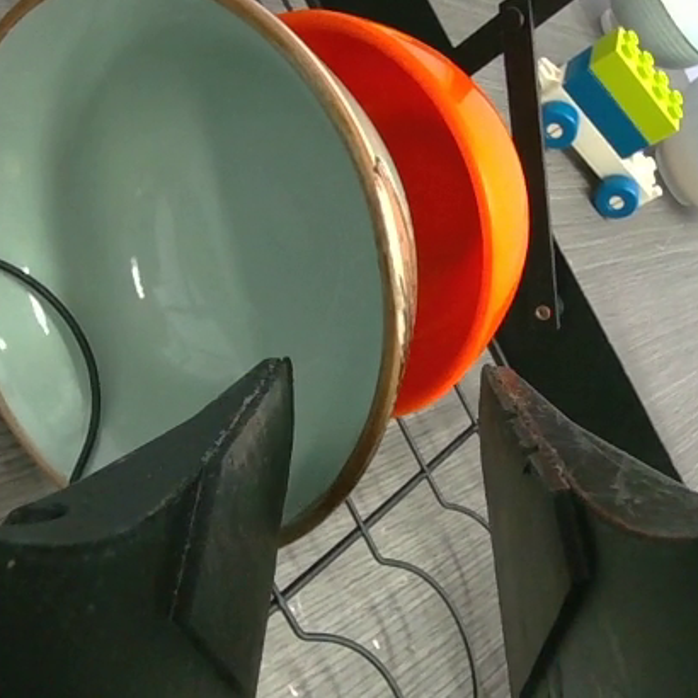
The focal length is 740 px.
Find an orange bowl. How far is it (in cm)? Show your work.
Location: (457, 189)
Endpoints: (381, 24), (477, 359)
Size in pixels = sqrt((477 - 381)^2 + (359 - 24)^2) = 348 px
Real size: about 8.1 cm
Distance from the camera = focal length * real size / size in pixels = 740 * 8.1 / 348 = 17.2 cm
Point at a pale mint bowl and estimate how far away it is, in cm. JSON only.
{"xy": [171, 206], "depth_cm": 17.2}
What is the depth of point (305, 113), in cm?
14.5
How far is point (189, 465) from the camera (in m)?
0.090
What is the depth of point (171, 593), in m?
0.067
